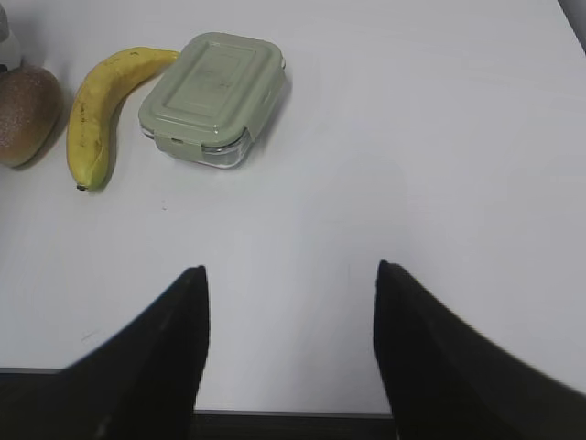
Question: Where would the bread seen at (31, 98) be in the camera's coordinate system (x right, y down, z forward)? Give x, y, z in m.
Answer: [-0.248, -0.099, 0.427]

Question: hey, could you tell me where the banana is compared to the gripper's fingertips? i'd like x, y, z in m, with the camera's axes being x right, y down, z forward.
Answer: [-0.183, -0.161, 0.354]

